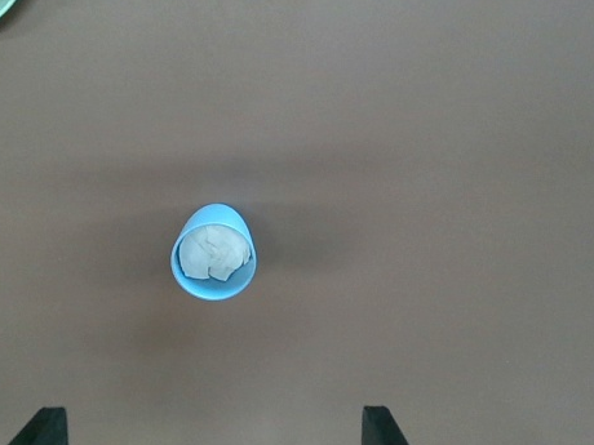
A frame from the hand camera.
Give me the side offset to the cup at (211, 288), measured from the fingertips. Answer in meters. 0.027 meters left
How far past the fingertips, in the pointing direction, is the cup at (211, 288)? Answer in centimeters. Around 32.7 centimeters
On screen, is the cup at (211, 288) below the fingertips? No
